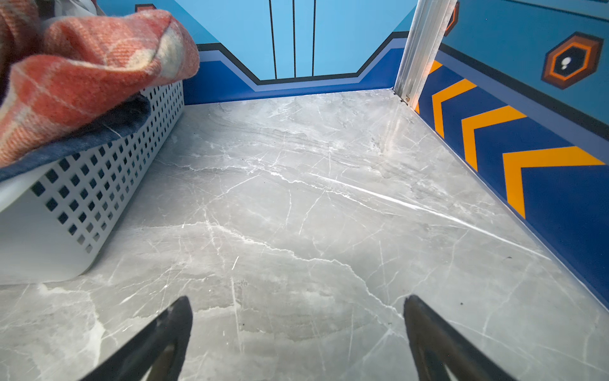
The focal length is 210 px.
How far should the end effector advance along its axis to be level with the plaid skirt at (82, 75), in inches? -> 2.5 in
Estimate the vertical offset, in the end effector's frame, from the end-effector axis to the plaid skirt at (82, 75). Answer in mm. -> Up: 85 mm
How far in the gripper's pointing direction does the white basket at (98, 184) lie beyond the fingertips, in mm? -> 108 mm
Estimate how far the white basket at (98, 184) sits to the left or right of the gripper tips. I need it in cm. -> Left: 17.3 cm
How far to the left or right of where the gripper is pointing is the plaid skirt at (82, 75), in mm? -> Left: 110 mm
